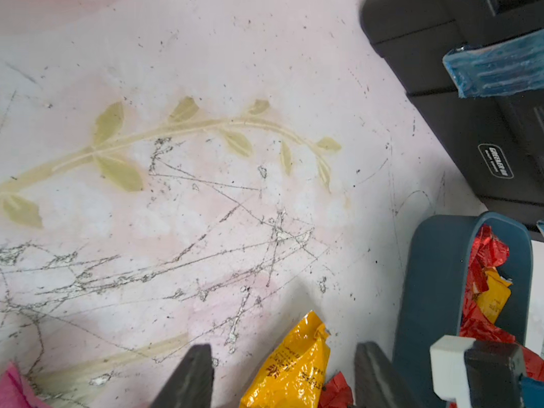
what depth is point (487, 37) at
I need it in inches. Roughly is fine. I'd say 9 in.
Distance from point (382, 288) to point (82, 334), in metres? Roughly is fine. Around 0.26 m.
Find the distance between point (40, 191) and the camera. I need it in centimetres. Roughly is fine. Maybe 18 cm.
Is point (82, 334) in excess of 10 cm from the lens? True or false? True.
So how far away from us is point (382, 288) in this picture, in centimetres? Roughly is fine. 35 cm from the camera.
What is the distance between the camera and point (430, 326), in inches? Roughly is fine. Looks like 13 in.
